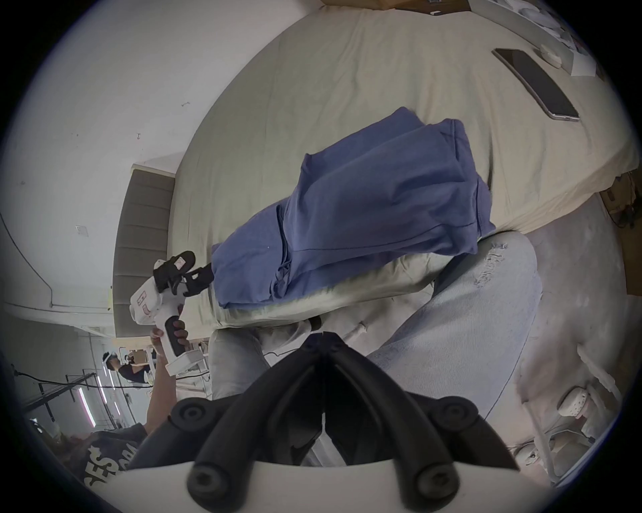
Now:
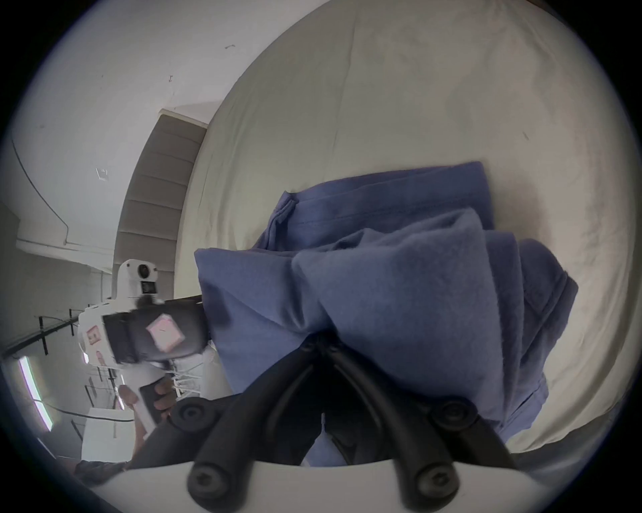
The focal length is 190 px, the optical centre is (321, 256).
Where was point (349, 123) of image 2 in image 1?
[267, 169]
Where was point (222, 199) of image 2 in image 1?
[208, 224]
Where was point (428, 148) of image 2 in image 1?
[292, 172]
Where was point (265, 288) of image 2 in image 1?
[241, 240]
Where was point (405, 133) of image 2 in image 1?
[285, 169]
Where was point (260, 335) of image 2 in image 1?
[242, 268]
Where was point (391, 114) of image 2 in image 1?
[281, 161]
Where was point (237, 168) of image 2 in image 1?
[215, 202]
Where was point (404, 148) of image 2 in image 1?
[285, 175]
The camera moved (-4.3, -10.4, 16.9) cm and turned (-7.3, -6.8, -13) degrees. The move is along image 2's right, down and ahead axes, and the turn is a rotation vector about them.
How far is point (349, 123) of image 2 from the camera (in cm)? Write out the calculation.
Same point in image 1: (267, 169)
Lens distortion: too large to triangulate
Estimated depth ≈ 12.9 cm
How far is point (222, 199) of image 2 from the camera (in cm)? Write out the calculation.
Same point in image 1: (208, 224)
Lens distortion: too large to triangulate
Estimated depth ≈ 30.0 cm
